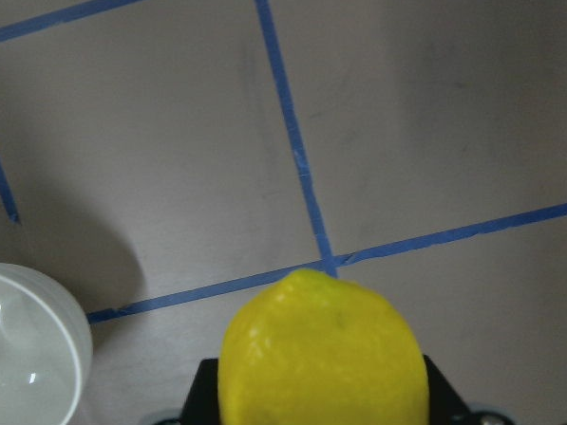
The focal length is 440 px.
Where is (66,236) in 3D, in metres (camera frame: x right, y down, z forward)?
(-0.180, 0.020, 0.367)

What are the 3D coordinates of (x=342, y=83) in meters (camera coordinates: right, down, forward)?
(0.044, -0.098, 0.334)

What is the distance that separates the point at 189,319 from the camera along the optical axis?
0.38 metres

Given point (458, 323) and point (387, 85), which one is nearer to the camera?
point (387, 85)

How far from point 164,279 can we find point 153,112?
0.451ft

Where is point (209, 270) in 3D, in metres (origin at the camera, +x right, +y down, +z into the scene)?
(-0.062, 0.049, 0.369)

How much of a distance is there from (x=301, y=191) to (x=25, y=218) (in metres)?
0.23

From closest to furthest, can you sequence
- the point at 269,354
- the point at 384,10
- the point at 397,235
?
the point at 269,354
the point at 384,10
the point at 397,235

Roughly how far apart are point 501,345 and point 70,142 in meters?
0.39

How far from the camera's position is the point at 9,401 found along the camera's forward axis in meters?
0.35

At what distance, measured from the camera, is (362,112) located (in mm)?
339

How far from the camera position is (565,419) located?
15.32 inches

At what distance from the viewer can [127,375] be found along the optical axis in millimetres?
393

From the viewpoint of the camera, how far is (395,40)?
12.87 inches

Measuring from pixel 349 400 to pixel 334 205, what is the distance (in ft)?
0.83

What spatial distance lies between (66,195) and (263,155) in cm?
16.5

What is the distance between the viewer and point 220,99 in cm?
34.0

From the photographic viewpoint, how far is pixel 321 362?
108 millimetres

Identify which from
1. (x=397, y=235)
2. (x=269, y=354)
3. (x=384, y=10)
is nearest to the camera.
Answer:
(x=269, y=354)

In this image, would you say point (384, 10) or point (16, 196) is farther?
point (16, 196)

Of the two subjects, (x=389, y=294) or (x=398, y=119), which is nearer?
(x=398, y=119)

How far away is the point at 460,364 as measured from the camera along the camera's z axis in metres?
0.38

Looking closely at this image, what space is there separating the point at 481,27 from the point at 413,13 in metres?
0.05
